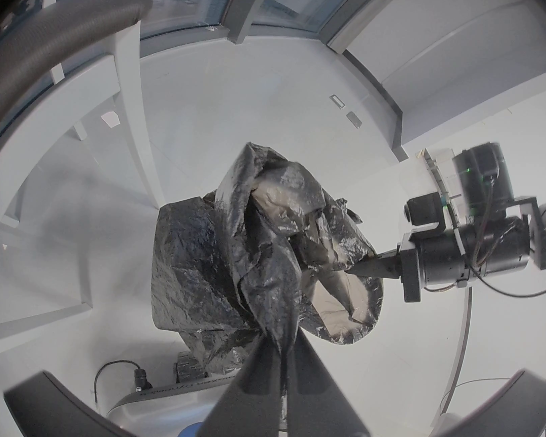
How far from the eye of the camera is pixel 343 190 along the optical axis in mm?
773

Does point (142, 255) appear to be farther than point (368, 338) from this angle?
No

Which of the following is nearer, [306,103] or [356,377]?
[356,377]

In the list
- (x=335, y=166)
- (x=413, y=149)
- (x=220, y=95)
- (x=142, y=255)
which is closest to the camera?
(x=142, y=255)

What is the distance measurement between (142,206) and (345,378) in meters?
0.960

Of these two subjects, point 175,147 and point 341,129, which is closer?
point 175,147

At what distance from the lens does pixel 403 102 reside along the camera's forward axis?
66.99 inches

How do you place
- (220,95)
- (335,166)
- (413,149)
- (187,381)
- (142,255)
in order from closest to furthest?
(187,381)
(142,255)
(220,95)
(335,166)
(413,149)

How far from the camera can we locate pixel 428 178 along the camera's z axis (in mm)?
1739

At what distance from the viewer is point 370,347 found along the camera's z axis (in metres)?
0.615

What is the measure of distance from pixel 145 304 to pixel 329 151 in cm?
92.1

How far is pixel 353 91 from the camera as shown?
4.256 feet

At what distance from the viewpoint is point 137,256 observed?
14.24 inches

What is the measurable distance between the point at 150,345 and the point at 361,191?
3.409 ft

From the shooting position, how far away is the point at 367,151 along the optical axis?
1.015 metres

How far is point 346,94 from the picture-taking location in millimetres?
1184

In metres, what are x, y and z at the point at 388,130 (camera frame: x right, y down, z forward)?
(1.093, -0.867, 1.399)

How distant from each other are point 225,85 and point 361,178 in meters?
0.808

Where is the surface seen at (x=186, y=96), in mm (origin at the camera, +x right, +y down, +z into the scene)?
(-323, -467, 549)

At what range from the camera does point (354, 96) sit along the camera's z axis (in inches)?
49.73

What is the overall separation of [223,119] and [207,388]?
74.5 centimetres

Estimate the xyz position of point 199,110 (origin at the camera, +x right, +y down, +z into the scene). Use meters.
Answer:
(-0.263, -0.393, 0.555)

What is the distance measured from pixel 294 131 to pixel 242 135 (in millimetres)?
258
